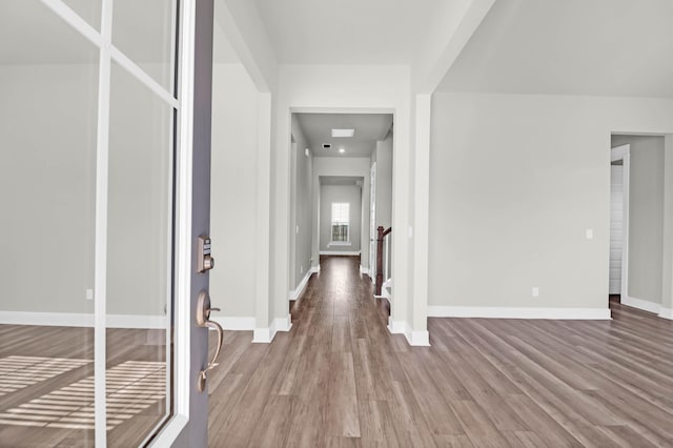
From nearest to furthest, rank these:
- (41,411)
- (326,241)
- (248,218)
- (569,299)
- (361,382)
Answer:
(41,411), (361,382), (248,218), (569,299), (326,241)

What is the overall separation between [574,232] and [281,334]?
382 centimetres

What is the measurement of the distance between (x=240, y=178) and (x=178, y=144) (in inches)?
120

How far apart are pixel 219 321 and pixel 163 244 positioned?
3.33 m

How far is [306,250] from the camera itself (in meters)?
7.18

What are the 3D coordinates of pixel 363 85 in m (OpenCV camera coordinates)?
(0.29, -1.48, 3.89)

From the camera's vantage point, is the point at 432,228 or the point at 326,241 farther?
the point at 326,241

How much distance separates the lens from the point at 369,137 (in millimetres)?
6859

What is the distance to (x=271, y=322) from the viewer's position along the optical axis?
12.1 feet

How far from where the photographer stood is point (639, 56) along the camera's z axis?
3.63 metres

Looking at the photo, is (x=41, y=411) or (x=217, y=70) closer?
(x=41, y=411)

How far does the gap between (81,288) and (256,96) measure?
11.7ft

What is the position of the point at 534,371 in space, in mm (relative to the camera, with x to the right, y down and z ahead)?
(1553, 1157, 2844)

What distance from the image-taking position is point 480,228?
4.59m

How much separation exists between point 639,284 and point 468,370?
13.1 ft

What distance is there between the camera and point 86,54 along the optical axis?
24.5 inches

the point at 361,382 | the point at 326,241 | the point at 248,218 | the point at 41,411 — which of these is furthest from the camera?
the point at 326,241

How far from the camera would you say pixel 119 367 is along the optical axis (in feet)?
2.39

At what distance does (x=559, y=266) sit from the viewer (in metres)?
4.58

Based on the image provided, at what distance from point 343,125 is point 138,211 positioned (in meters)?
5.53

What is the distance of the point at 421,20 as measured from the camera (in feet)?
9.92

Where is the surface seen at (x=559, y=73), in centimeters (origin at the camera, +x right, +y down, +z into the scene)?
(246, -166, 400)

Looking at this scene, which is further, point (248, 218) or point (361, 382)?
point (248, 218)
